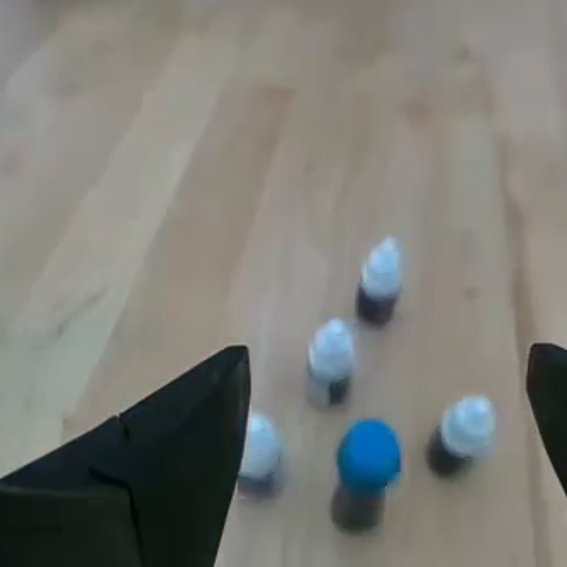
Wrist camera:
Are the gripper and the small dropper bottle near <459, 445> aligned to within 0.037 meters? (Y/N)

N

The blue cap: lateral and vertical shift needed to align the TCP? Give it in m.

left by 0.001 meters / down by 0.053 meters

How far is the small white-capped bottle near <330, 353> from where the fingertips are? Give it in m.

0.104 meters

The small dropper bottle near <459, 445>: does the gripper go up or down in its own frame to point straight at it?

down

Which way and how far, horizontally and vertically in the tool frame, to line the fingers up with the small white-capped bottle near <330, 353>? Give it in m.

left by 0.013 meters / down by 0.048 meters

